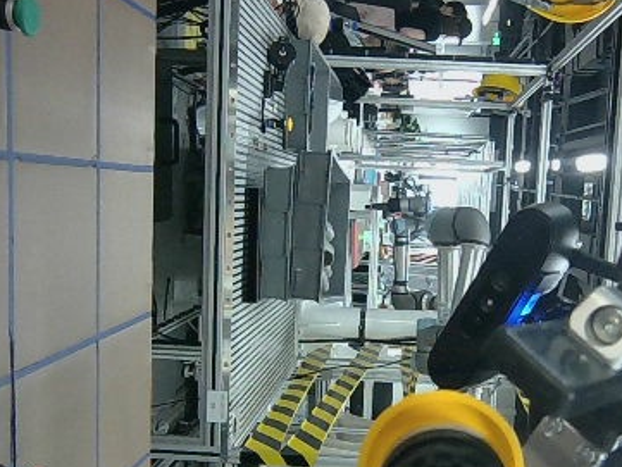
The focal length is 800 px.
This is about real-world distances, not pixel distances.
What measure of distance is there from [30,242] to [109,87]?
1.013ft

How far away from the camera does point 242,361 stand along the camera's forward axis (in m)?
2.18

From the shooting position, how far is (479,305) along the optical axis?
313 millimetres

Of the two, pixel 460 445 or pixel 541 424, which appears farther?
pixel 541 424

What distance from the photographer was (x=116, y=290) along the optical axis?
1.20 m

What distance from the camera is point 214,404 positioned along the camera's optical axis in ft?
6.56

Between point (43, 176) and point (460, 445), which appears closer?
point (460, 445)

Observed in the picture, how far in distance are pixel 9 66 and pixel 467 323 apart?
27.93 inches

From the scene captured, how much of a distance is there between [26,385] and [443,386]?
726 mm

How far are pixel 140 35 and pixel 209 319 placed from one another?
87.8cm

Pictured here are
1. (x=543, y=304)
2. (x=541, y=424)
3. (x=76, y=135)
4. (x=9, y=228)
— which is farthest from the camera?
(x=76, y=135)

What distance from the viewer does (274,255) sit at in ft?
7.48

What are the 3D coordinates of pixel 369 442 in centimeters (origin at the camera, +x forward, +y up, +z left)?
(18.6, -4.9, -1.4)

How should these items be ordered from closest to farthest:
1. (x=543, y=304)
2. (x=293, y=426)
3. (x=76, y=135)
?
1. (x=543, y=304)
2. (x=76, y=135)
3. (x=293, y=426)

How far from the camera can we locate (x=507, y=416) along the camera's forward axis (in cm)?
19.2

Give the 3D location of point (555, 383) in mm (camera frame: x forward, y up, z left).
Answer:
(175, -34, -55)

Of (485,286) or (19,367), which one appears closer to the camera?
(485,286)

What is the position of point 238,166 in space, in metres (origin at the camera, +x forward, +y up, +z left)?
(2.100, 0.171, 0.183)

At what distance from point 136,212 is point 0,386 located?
18.07 inches

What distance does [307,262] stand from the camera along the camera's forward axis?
2282 mm

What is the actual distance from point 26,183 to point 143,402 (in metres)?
0.54

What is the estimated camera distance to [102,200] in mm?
1142

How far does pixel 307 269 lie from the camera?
2283 millimetres
